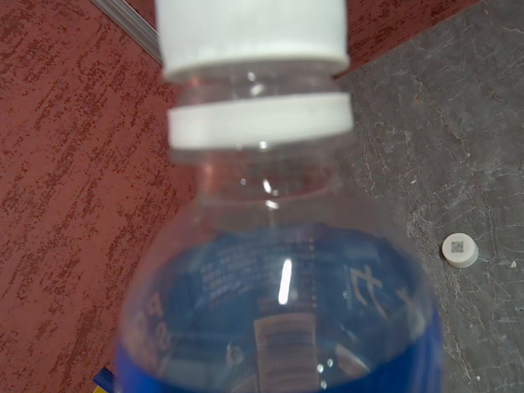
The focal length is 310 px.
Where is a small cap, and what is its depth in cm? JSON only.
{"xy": [459, 247], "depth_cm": 30.2}
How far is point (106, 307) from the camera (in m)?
0.51
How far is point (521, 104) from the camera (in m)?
0.34
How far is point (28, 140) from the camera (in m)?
0.47
